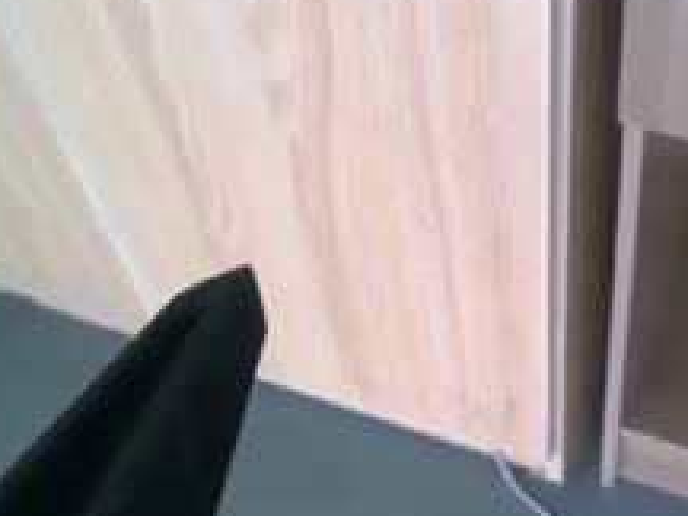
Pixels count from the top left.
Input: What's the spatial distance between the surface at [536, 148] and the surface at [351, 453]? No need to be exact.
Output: 57 cm
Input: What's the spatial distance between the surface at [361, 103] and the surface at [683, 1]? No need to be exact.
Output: Roughly 25 cm in a straight line.
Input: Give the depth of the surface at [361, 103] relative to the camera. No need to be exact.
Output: 75 cm.
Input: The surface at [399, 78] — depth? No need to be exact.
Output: Somewhere near 72 cm.
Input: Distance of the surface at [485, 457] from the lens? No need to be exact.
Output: Approximately 115 cm.
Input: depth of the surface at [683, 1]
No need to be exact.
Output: I'd estimate 58 cm.
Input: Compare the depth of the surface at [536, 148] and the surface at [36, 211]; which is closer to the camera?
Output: The surface at [536, 148], I think.
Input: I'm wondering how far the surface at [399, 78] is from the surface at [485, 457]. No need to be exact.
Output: That's roughly 56 cm.
